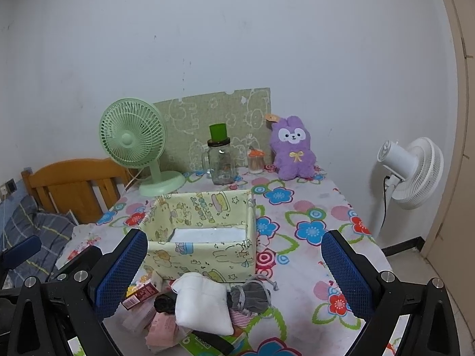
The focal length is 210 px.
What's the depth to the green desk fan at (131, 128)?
About 50.7 cm
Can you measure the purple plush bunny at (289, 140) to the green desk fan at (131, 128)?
About 46.8 cm
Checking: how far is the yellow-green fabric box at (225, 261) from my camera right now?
About 28.8 cm
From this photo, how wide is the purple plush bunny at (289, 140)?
About 11.8 cm
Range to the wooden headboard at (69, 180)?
About 80.7 cm
